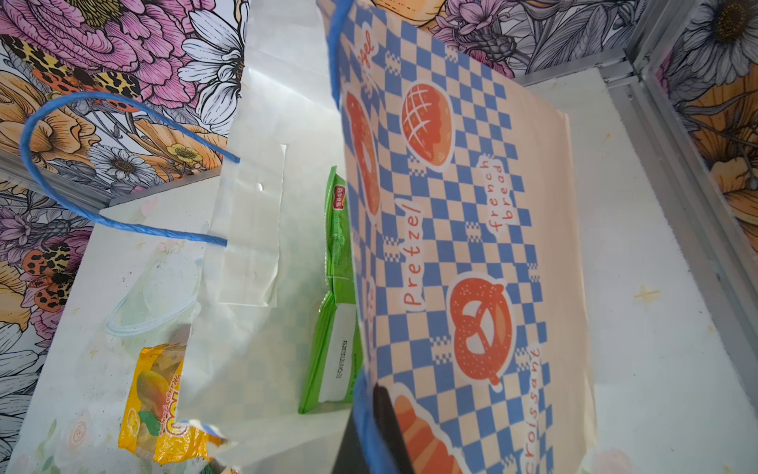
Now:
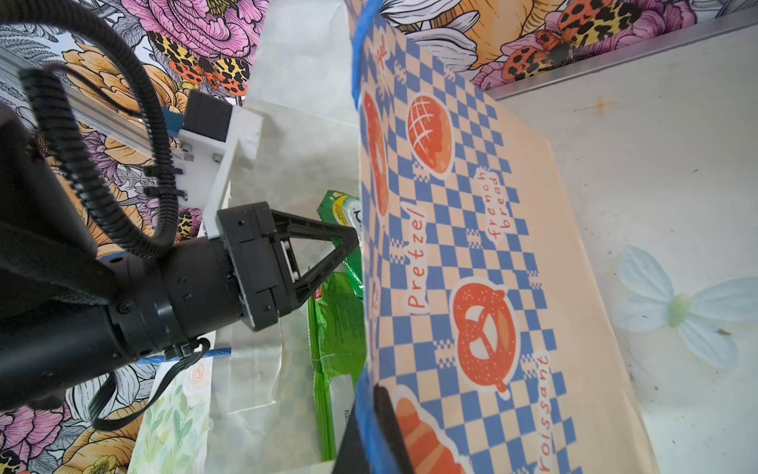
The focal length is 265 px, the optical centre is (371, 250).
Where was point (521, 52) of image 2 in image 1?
hidden
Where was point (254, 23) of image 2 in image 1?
[141, 39]
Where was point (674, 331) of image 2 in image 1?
hidden
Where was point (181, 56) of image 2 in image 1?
[50, 65]
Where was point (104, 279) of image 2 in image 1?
moved
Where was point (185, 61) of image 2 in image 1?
[55, 70]
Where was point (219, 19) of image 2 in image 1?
[98, 31]
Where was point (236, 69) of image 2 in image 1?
[123, 84]
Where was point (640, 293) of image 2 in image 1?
hidden
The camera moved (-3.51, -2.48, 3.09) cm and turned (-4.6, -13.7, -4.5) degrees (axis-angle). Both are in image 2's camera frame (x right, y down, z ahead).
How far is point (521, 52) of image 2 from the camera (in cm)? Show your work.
Match in image 1: hidden, so can't triangulate
Depth ≈ 38.2 cm
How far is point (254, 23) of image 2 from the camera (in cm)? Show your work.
Match in image 1: (141, 39)
Lens distortion: small, but non-square pixels can throw off triangulation
Depth ≈ 39.2 cm
